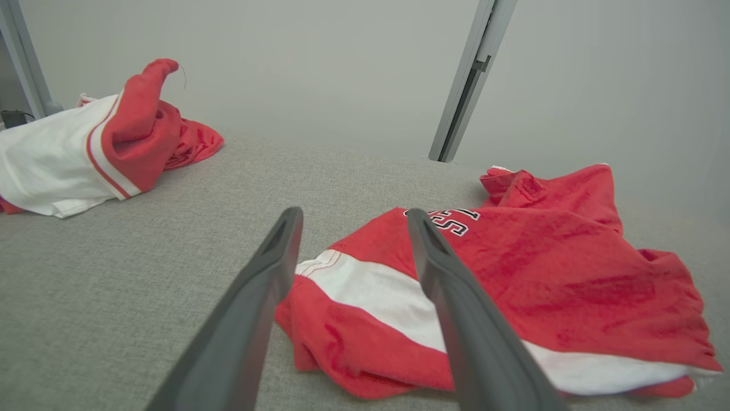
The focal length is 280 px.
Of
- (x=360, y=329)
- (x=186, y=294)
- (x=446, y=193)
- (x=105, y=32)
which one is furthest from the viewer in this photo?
(x=105, y=32)

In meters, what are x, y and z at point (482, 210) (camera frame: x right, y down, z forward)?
(0.081, 0.009, 0.190)

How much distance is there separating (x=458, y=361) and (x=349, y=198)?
0.231 metres

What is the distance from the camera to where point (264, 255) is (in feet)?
0.261

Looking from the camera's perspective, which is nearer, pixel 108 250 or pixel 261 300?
pixel 261 300

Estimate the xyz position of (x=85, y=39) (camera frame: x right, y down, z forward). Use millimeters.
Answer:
(-620, -357, 584)

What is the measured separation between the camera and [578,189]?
9.84 inches

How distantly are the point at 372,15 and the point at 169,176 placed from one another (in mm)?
499

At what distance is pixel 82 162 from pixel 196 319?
6.21 inches

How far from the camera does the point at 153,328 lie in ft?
0.516

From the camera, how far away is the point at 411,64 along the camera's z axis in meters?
0.609

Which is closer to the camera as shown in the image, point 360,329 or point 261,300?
point 261,300

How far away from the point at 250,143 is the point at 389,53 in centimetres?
38.8

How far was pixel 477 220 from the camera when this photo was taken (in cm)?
18.7

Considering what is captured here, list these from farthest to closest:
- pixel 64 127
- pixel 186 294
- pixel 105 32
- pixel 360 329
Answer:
1. pixel 105 32
2. pixel 64 127
3. pixel 186 294
4. pixel 360 329

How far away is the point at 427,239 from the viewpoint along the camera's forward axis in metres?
0.087

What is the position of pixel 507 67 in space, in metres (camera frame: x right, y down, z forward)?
(0.322, -0.292, 0.610)

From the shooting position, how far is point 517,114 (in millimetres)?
666

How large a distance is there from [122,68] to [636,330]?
0.941 m

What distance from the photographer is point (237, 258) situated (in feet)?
0.670

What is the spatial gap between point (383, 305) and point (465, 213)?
8.2cm

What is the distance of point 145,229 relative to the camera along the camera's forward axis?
0.705ft

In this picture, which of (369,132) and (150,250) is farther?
(369,132)
